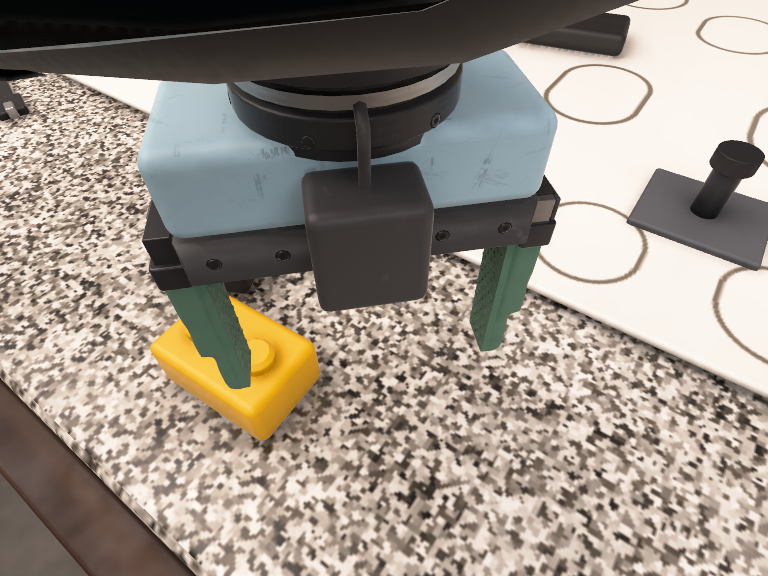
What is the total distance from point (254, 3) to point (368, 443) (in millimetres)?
289

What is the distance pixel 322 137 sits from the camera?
0.11 meters

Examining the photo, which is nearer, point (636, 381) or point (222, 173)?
point (222, 173)

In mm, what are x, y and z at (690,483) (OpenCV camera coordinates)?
(176, 112, 274)

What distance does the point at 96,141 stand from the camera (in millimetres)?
524

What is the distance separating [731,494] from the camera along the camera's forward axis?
269mm

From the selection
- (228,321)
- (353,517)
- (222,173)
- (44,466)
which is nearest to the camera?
(222,173)

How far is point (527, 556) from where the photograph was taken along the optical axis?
0.822 feet

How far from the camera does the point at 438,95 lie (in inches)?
4.53

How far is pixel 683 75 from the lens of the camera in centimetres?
58.1

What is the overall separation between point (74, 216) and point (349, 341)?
0.30 m

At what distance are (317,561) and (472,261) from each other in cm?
23.6

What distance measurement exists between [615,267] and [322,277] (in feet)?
1.03

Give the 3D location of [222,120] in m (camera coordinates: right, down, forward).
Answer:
(-0.043, -0.044, 0.126)

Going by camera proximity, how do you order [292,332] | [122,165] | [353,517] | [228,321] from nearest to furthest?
[228,321], [353,517], [292,332], [122,165]

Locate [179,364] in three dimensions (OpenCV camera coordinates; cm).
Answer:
(-12.3, 4.6, 28.6)

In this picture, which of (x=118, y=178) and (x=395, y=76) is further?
(x=118, y=178)

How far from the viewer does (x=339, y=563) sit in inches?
9.82

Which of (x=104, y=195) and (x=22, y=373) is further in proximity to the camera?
(x=104, y=195)

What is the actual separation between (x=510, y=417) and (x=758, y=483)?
0.462 feet

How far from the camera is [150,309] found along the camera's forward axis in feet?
1.20

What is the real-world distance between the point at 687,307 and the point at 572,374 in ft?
0.34

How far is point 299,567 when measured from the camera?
0.816ft
